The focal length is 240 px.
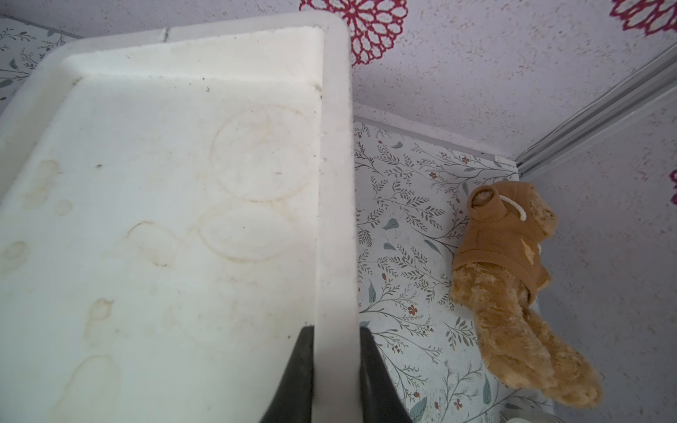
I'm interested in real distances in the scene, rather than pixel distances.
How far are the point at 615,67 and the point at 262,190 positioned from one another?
21.94 inches

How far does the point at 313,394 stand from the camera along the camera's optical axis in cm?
6.2

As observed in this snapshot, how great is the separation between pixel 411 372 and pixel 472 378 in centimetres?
9.5

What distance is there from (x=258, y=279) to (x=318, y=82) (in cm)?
11.1

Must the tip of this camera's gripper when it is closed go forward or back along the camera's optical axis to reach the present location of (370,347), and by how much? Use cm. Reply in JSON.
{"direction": "back", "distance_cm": 1.9}

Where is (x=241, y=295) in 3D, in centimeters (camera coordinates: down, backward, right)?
(3.8, -11.0, -4.4)

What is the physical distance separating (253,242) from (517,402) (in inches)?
18.24

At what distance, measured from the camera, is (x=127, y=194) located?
12.8 centimetres

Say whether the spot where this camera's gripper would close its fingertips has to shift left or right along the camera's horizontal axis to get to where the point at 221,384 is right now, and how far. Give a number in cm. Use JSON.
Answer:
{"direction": "left", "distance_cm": 4.8}

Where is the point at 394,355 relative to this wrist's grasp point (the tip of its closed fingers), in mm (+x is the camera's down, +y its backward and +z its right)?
(152, -253, 86)

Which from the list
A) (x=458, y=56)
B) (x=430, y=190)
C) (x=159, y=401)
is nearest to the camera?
(x=159, y=401)

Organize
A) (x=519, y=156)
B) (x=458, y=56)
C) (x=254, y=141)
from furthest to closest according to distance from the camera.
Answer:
(x=519, y=156) → (x=458, y=56) → (x=254, y=141)

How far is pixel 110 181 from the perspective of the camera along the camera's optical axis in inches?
5.15

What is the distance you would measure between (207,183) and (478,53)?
0.451m

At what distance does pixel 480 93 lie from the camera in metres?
0.440

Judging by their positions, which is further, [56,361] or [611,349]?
[611,349]

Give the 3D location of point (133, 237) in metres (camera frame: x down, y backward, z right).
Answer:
(0.014, -0.120, -0.103)

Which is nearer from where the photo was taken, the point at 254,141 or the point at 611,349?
the point at 254,141

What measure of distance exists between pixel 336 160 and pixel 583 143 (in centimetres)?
57.6

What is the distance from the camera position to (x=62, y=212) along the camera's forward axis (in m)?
0.126

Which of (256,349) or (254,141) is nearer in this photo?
(256,349)

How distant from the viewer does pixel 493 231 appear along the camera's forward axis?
34.7 cm

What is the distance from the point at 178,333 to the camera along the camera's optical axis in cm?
10.5

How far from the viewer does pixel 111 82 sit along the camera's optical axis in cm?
15.6

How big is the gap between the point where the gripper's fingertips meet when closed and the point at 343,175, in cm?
6.4

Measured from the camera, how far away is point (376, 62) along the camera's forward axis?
42.9 centimetres

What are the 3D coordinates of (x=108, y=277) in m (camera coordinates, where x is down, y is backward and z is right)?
(0.031, -0.114, -0.109)
